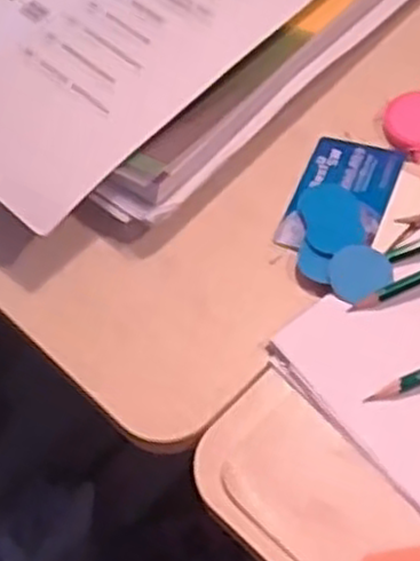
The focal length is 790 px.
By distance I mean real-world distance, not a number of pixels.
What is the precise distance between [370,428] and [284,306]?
82 millimetres

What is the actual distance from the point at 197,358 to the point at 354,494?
0.106 m

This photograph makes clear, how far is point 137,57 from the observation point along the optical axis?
467mm

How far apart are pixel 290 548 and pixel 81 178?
218 millimetres

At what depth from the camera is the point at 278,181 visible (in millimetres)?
474

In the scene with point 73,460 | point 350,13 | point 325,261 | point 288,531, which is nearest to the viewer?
point 288,531

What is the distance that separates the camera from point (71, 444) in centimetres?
102.2

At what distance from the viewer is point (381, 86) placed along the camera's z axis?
0.506 metres

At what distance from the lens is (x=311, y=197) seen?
46.4 cm

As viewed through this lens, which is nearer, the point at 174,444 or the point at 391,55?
the point at 174,444

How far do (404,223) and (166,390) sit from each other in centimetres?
16.5

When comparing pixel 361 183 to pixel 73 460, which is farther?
pixel 73 460

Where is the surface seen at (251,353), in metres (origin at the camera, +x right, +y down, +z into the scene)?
(0.022, 0.038, 0.418)

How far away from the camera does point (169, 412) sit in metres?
0.401

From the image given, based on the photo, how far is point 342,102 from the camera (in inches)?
19.82

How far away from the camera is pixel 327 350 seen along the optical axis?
1.348ft

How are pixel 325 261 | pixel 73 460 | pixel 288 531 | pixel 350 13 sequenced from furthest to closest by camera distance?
1. pixel 73 460
2. pixel 350 13
3. pixel 325 261
4. pixel 288 531

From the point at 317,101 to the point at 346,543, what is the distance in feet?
0.899

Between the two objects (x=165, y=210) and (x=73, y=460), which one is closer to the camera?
(x=165, y=210)

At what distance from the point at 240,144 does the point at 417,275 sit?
4.99 inches

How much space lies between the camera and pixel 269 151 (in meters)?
0.486

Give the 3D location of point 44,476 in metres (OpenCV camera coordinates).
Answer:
(-0.212, 0.251, 1.012)

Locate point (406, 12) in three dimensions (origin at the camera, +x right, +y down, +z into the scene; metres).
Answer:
(0.134, -0.182, 0.542)
